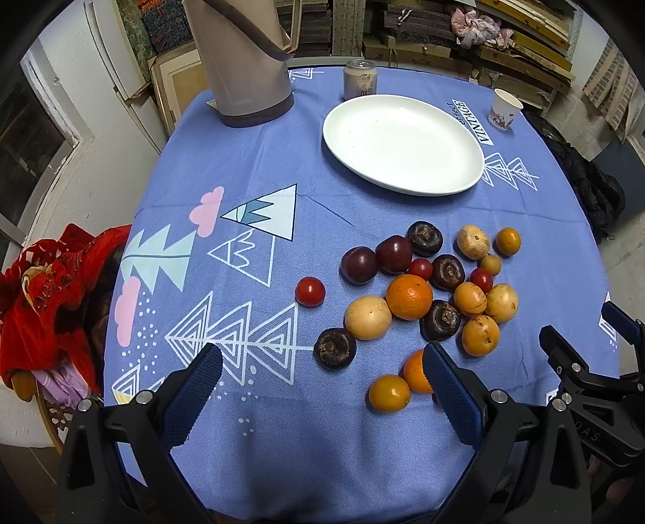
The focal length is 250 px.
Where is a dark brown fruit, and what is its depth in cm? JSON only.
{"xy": [359, 268], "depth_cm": 24.4}
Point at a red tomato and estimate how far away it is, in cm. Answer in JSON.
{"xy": [310, 290], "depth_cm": 24.6}
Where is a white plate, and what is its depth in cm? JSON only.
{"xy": [406, 146], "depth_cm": 34.2}
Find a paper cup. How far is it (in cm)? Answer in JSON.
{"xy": [502, 104], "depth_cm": 32.3}
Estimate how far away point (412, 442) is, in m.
0.200
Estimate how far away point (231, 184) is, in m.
0.338
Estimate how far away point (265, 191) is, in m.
0.327
